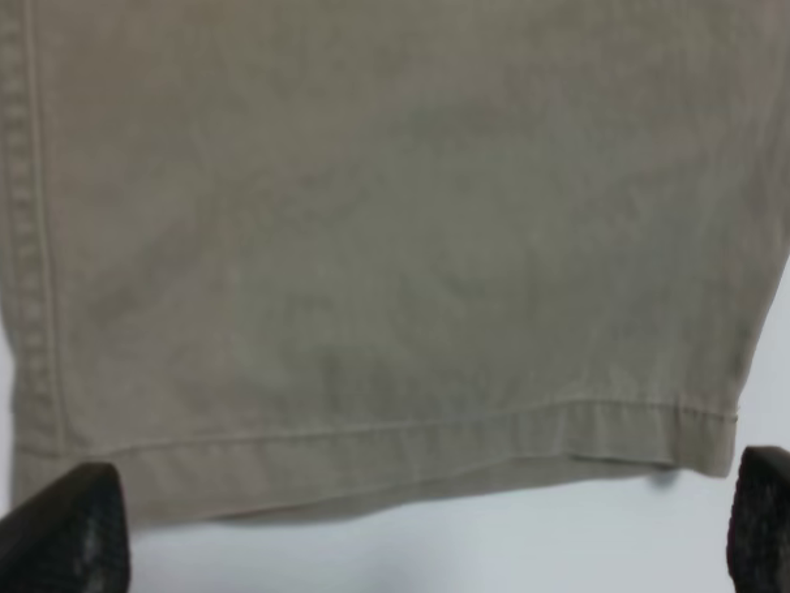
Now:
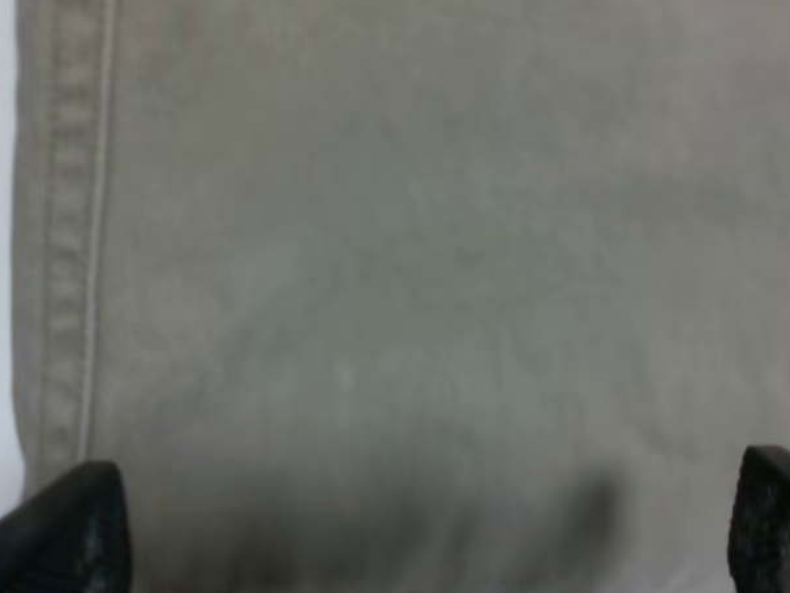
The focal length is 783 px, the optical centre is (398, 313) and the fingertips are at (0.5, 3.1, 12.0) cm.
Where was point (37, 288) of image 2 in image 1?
[6, 229]
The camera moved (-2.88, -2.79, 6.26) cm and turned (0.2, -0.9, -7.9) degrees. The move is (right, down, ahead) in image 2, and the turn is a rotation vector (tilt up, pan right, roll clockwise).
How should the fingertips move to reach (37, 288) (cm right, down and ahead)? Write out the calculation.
In image 1: (6, 229)
Lens distortion: small
Without the rotation = (6, 229) rotated by (-0.2, 0.9, 7.9) degrees = (36, 181)
Disparity in y = 181 − 288 = -107 px
Pixels from centre = 181 − 313 = -132 px
Depth = (focal length × move down − pixels from centre × move ahead) / disparity = (783 × (-2.79) − (-132) × 6.26) / (-107) = (-2184.57 − (-826.32)) / (-107) = -1358.25 / (-107) = 12.7 cm
Right of the camera = (x − centre x) × depth / focal length = (37 − 398) × 12.7 / 783 = -5.9 cm
Down from the camera = (y − centre y) × depth / focal length = (288 − 313) × 12.7 / 783 = -0.4 cm
From the fingertips = (right, down, depth) − fingertips = (-5.9, -0.4, 12.7) − (0.5, 3.1, 12.0) = (-6.4, -3.5, 0.7) cm
Between the fingers? no
